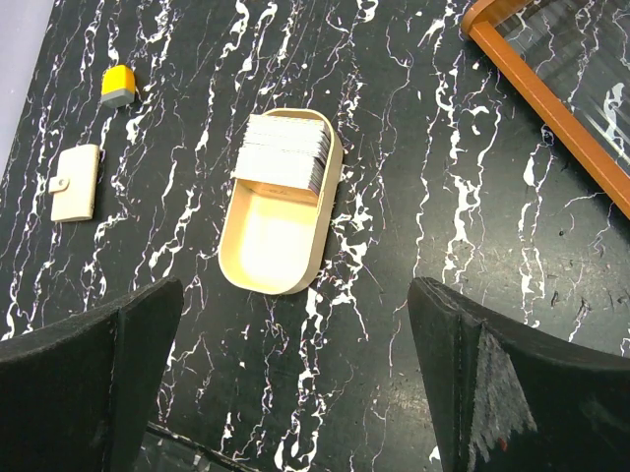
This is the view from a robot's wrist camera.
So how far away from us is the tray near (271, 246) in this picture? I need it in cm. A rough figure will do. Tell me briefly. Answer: Somewhere near 42 centimeters.
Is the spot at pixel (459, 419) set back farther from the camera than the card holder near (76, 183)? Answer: Nope.
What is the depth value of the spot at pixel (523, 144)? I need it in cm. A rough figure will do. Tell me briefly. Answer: Looks like 35 centimeters.
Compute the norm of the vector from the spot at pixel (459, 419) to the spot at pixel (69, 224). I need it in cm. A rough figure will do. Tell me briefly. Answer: They're about 60 centimeters apart.
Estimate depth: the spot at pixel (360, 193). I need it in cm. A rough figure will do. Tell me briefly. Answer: The spot at pixel (360, 193) sits about 40 centimeters away.
